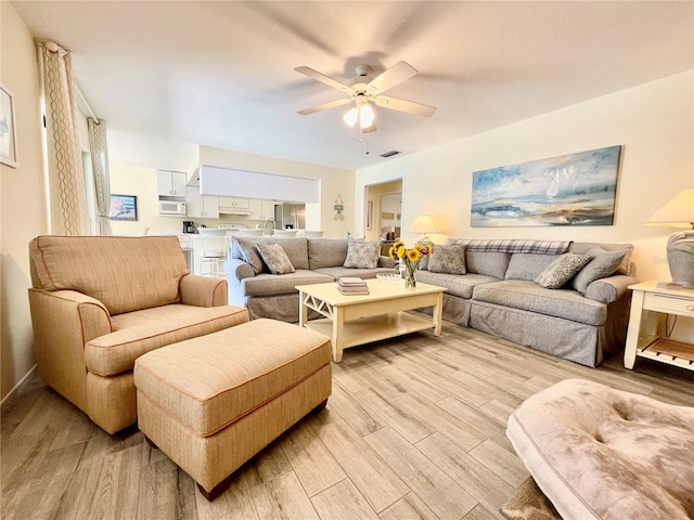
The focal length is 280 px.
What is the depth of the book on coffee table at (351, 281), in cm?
229.1
